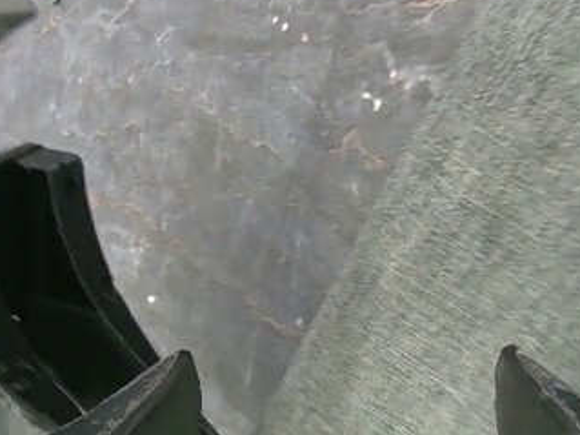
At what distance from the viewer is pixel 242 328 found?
0.284m

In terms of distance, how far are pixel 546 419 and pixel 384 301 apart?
12.0 centimetres

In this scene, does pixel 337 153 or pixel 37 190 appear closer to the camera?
pixel 37 190

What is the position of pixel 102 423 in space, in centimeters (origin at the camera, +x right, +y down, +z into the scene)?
(-2.5, 2.8, 10.7)

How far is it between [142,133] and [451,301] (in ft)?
0.668

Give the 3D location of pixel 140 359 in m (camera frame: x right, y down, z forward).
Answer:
(-0.044, 0.042, 0.234)

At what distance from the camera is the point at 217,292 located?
11.88 inches

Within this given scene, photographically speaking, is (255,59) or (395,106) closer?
(395,106)

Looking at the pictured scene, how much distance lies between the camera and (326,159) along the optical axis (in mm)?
255

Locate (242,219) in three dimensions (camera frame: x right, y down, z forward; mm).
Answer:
(-17, 1, 291)

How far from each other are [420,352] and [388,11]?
0.334 feet

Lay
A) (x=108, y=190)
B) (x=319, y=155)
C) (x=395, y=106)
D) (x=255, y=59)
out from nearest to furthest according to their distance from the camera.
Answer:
1. (x=395, y=106)
2. (x=319, y=155)
3. (x=255, y=59)
4. (x=108, y=190)

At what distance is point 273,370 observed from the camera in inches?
10.52

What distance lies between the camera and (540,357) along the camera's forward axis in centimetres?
17.9

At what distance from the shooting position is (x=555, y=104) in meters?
0.186

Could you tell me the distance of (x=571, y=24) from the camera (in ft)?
0.606

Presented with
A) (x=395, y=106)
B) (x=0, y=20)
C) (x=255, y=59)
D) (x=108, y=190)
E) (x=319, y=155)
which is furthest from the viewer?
(x=108, y=190)

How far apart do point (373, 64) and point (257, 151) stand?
6.3 cm

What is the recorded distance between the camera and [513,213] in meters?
0.192

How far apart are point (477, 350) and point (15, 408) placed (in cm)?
11.3

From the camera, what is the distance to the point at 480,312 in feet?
0.643

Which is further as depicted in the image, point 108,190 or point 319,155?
point 108,190

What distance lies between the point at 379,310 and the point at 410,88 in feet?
0.212
